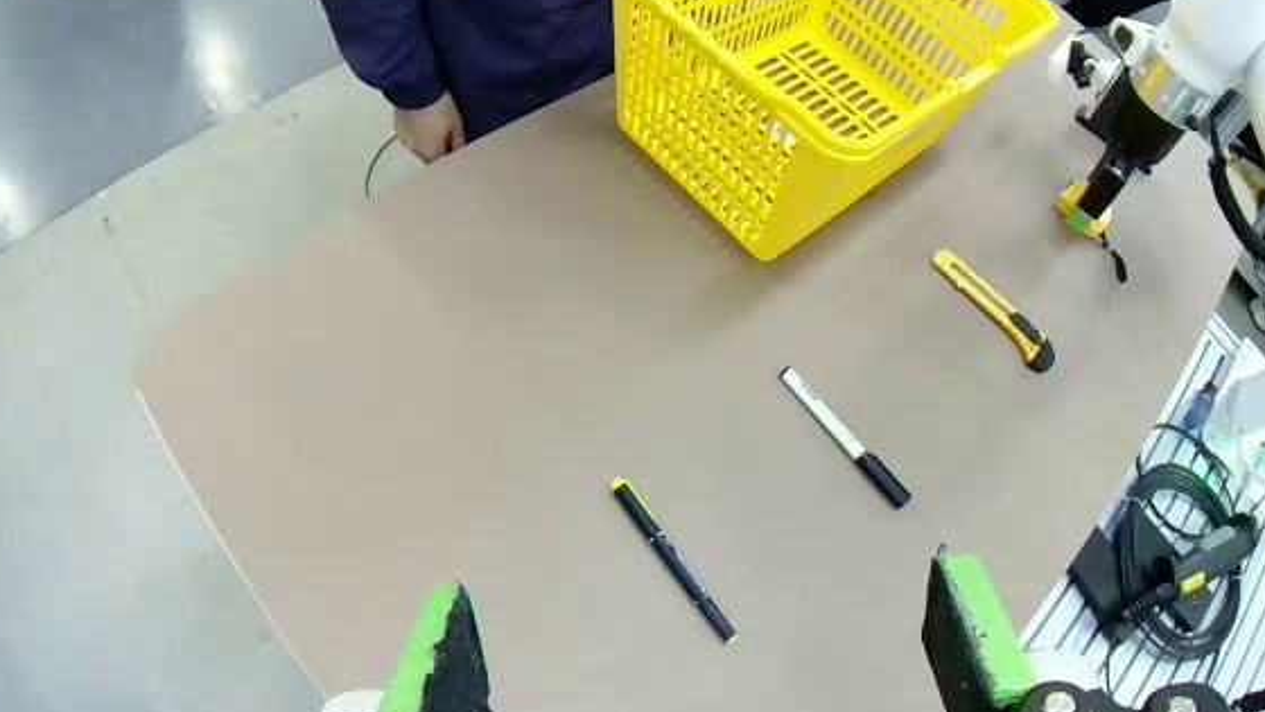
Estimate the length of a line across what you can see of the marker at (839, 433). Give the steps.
True size ≈ 13.7 cm
Endpoints: (781, 372), (906, 503)
Size in the image = √((906 - 781)² + (503 - 372)²) = 181 px
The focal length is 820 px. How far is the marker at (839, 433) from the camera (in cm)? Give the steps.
Depth = focal length · true size / size in the image = 820 · 13.7 / 181 = 62.1 cm
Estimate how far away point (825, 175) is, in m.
0.545
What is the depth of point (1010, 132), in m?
0.825
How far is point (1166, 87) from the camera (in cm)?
59.1
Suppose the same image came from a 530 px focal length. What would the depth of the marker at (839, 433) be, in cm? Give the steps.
Depth = focal length · true size / size in the image = 530 · 13.7 / 181 = 40.1 cm
